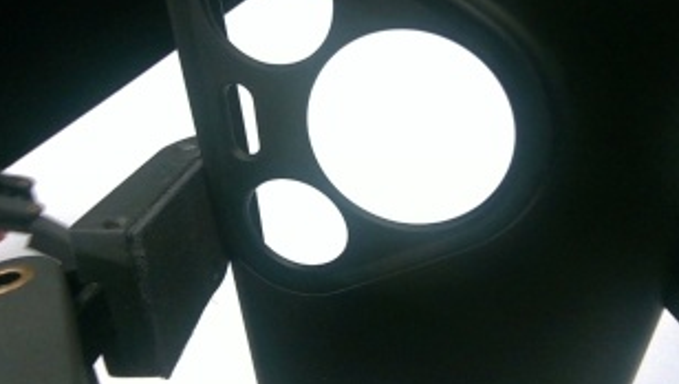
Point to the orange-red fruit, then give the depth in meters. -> No orange-red fruit in view.
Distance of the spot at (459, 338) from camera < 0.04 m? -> Nope.
